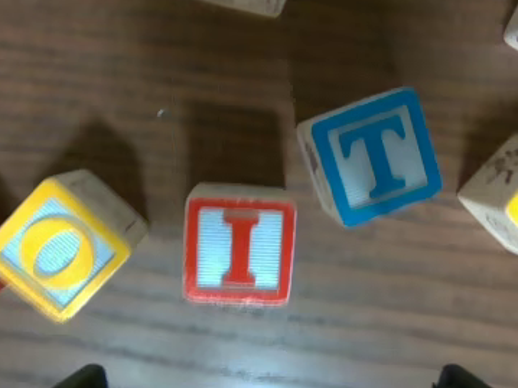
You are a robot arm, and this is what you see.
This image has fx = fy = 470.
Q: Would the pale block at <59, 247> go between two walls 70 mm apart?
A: Yes.
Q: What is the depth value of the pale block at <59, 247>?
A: 124 mm.
